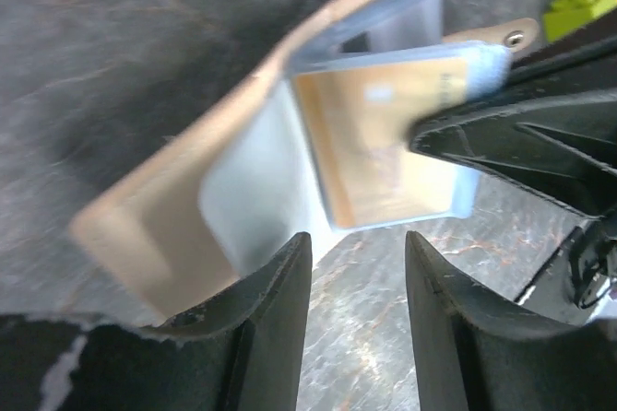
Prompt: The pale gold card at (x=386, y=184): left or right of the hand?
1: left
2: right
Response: 2

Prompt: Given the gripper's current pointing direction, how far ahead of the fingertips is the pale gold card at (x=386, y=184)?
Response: 0.9 inches

